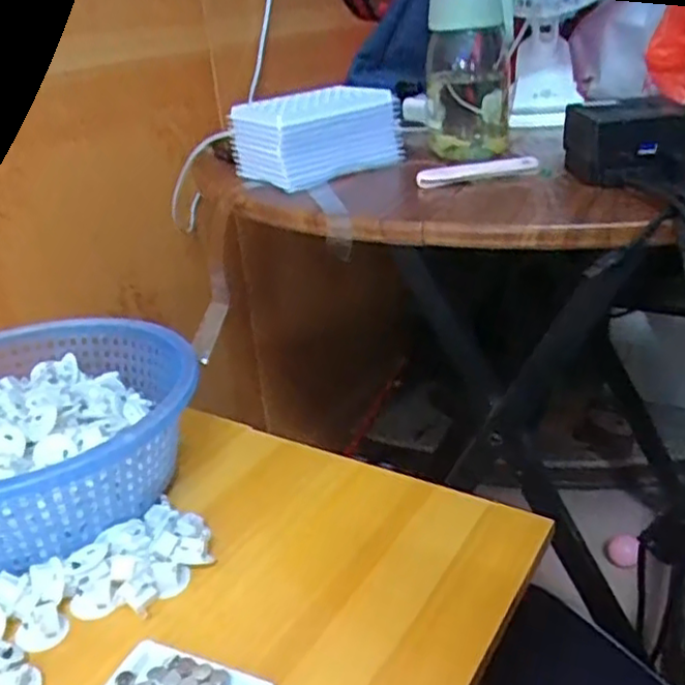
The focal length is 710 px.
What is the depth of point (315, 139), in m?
0.585
